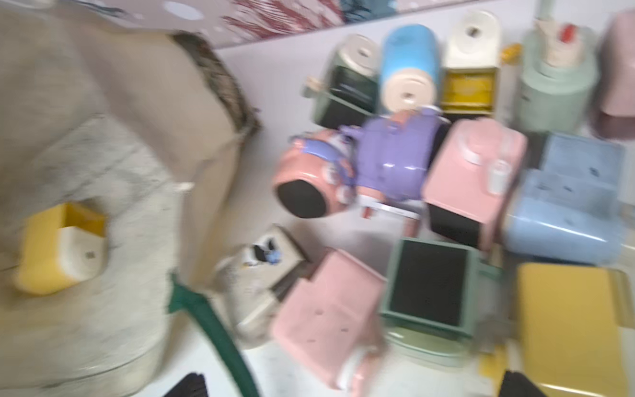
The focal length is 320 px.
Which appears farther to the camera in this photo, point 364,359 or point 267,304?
point 267,304

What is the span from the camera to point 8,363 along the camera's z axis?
0.322 meters

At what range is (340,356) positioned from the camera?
212mm

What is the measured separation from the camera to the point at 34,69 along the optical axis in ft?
1.125

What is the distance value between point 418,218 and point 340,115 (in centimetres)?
12.8

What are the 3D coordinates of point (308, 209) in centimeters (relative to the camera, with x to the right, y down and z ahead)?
(-0.6, 1.0, 30.2)

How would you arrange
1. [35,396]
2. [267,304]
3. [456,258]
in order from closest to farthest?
[456,258] < [267,304] < [35,396]

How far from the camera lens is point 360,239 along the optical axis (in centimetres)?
30.7

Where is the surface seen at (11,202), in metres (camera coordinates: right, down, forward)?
(-0.360, 0.006, 0.427)

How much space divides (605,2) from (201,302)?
50.8cm

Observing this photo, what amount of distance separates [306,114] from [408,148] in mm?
198

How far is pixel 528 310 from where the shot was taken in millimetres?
188

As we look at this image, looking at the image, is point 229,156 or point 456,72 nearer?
point 456,72

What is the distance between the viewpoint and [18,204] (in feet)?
1.408

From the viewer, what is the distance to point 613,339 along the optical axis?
166mm

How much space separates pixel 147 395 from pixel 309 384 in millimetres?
159

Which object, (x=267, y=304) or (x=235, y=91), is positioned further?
(x=235, y=91)

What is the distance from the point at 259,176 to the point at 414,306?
262mm

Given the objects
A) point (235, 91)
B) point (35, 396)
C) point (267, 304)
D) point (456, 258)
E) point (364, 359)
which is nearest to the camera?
point (456, 258)

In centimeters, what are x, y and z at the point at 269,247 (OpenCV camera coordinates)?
(-4.0, 3.9, 28.4)

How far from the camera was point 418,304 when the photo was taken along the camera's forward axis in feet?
0.606

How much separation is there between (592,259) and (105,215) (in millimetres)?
510

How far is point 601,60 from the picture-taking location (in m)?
0.243
